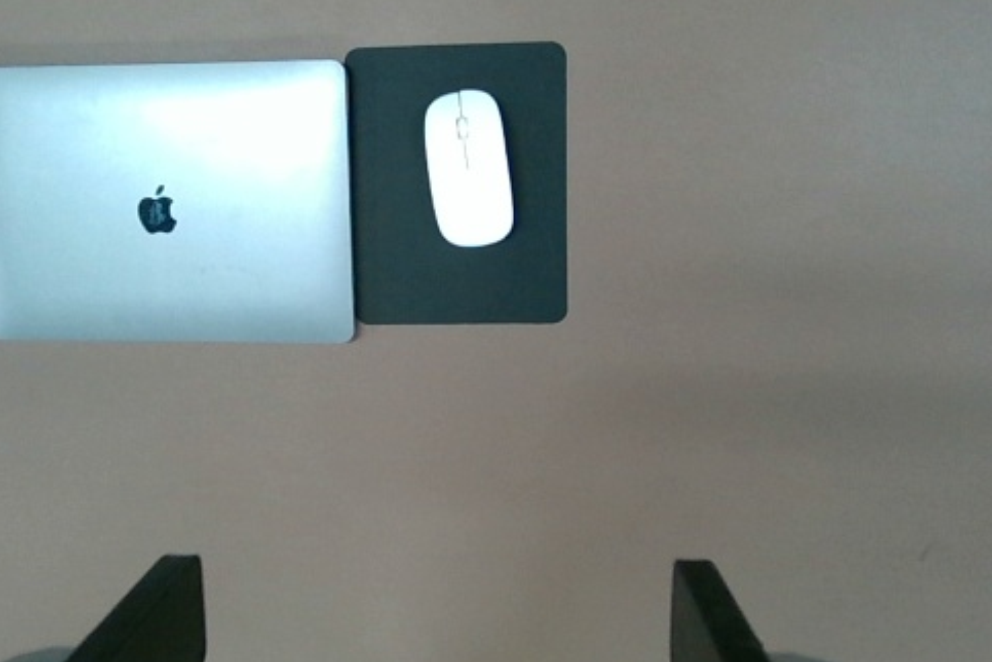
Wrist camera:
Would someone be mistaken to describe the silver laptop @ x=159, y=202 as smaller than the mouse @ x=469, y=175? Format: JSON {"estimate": "yes"}
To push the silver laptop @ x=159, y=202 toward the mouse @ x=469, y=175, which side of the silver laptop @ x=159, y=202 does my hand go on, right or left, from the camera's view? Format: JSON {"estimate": "left"}
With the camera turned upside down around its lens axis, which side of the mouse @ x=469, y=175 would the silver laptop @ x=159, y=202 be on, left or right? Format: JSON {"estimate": "right"}
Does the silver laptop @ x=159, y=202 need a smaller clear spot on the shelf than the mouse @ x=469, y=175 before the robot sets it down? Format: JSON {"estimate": "no"}
